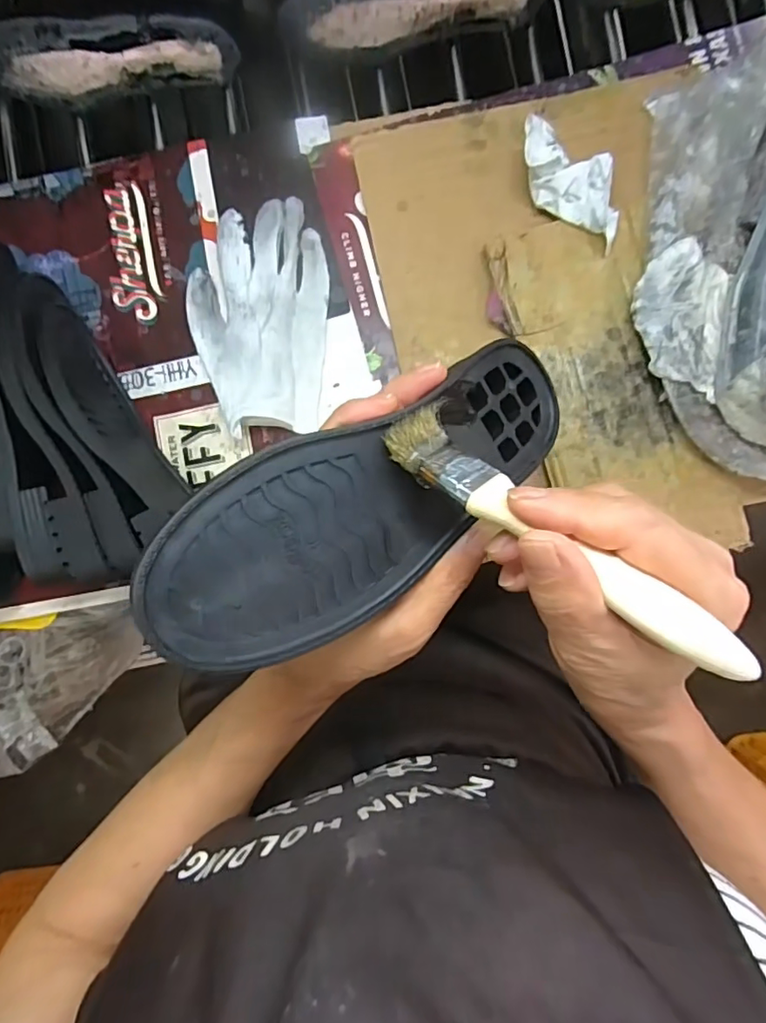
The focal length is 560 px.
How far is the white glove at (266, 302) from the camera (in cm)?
40.5
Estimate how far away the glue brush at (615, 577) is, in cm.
20.0
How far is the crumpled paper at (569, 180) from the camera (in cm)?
38.7
